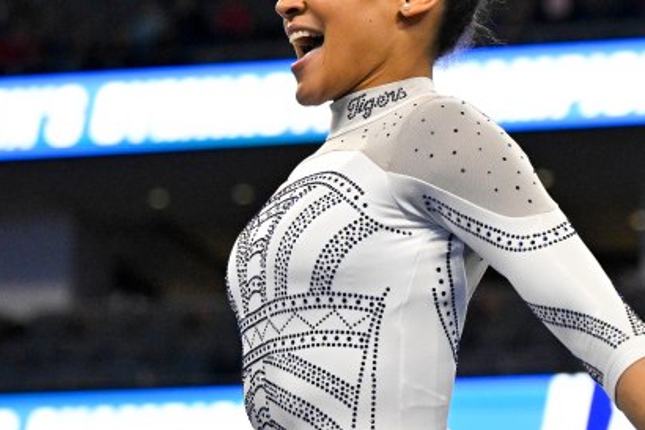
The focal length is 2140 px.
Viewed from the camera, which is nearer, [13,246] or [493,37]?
[493,37]

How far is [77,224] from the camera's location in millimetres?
26976

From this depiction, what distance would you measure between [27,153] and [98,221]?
3.47 metres

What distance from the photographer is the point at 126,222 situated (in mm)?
27457

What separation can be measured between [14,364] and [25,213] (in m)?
3.75

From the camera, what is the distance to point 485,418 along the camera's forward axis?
20.8m

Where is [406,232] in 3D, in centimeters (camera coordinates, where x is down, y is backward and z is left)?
(2, -299, -12)

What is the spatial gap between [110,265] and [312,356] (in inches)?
980

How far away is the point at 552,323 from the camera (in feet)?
9.57

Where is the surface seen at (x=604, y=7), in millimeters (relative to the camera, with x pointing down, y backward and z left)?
(-2174, -22361, -2953)

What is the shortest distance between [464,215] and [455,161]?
0.25 ft

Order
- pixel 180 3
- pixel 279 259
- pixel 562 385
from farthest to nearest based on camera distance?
pixel 180 3
pixel 562 385
pixel 279 259

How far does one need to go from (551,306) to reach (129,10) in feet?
75.3

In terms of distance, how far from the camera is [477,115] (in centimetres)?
302

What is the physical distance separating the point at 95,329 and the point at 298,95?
21.0 metres

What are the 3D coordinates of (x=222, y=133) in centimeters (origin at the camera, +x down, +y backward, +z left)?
(-87, -2303, 106)

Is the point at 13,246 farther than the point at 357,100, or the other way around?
the point at 13,246

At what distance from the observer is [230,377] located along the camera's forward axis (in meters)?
21.9

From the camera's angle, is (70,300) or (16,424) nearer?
(16,424)

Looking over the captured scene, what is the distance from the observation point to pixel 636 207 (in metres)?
25.9

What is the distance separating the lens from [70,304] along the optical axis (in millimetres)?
26545

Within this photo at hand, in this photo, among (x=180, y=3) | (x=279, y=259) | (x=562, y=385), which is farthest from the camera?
(x=180, y=3)

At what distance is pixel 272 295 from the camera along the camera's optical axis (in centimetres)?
306
